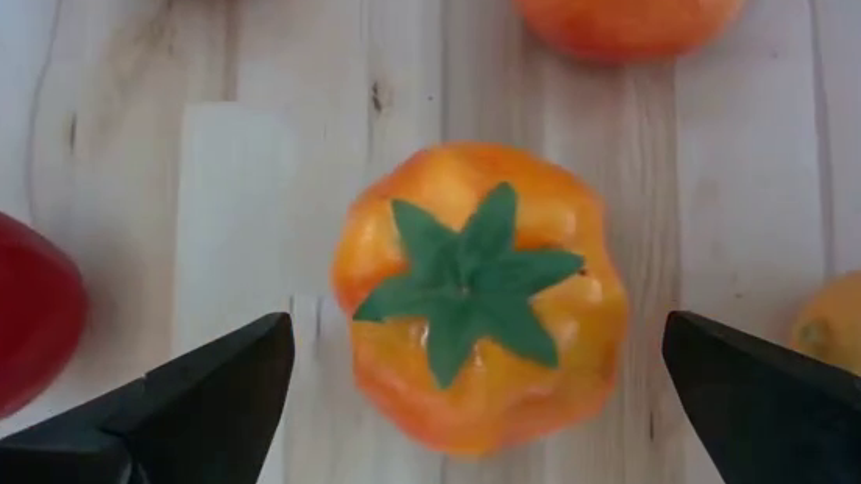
From the image, the width of the orange tomato seen at 509,398 is estimated at 6.2cm.
Measured from the camera, the red tomato seen at 7,289 is 14.0cm away.
